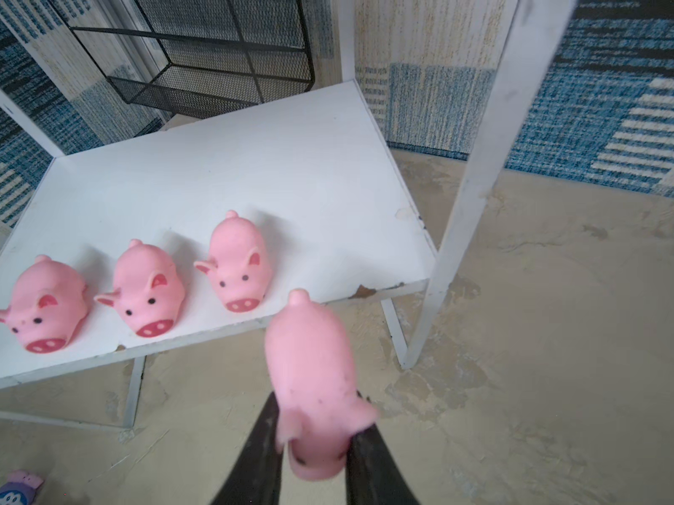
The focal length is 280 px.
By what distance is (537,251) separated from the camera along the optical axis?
13.16 inches

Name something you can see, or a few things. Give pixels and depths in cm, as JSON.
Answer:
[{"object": "white two-tier metal shelf", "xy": [221, 175], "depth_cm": 20.6}]

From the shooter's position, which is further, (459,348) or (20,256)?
(459,348)

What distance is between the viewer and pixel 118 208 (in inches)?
7.86

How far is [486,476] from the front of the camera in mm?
236

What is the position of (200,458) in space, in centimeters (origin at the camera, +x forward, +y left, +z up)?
(25.5, 12.6, -17.7)

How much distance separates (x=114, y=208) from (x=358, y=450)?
228 millimetres

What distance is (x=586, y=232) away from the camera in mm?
342

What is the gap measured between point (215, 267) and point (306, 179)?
89mm

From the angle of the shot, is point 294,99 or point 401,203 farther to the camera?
point 294,99

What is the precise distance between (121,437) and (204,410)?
86 millimetres

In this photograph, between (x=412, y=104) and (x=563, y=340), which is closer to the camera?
(x=563, y=340)

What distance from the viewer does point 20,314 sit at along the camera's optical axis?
0.129 meters

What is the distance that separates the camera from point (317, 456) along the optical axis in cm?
7.7

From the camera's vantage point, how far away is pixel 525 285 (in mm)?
314

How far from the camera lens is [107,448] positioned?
265mm

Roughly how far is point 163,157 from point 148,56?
476mm

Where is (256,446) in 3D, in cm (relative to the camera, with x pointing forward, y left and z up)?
(6.9, 2.0, -4.5)
